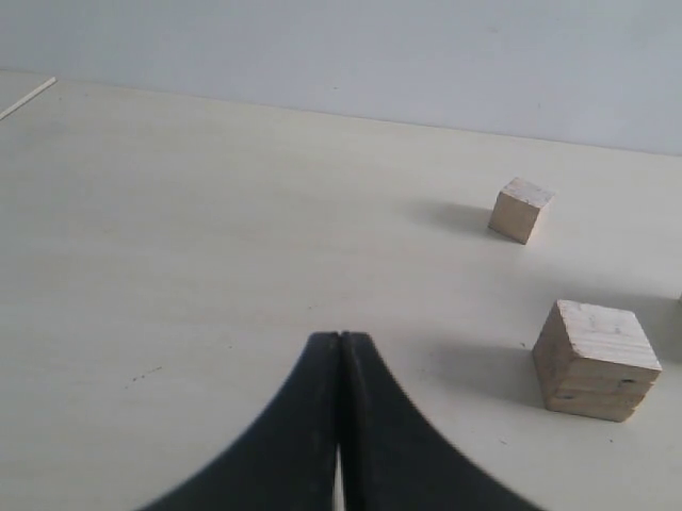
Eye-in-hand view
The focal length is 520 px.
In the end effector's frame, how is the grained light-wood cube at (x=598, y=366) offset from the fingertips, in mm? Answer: The fingertips will meet the grained light-wood cube at (x=598, y=366) after a gripper-frame move of 147 mm to the right, 107 mm down and 157 mm forward.
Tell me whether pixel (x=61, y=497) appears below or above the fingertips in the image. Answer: Pixel (x=61, y=497) appears below the fingertips in the image.
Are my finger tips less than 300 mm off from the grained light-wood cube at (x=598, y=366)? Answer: yes
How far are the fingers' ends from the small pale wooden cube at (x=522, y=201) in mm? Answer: Measured at the fingertips, my distance to the small pale wooden cube at (x=522, y=201) is 379 mm.
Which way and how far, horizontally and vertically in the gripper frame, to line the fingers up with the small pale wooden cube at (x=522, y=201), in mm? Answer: The sideways and vertical offset from the gripper's axis to the small pale wooden cube at (x=522, y=201) is 158 mm to the right and 64 mm down.
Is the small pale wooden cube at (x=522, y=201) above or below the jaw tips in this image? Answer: The small pale wooden cube at (x=522, y=201) appears above the jaw tips in the image.
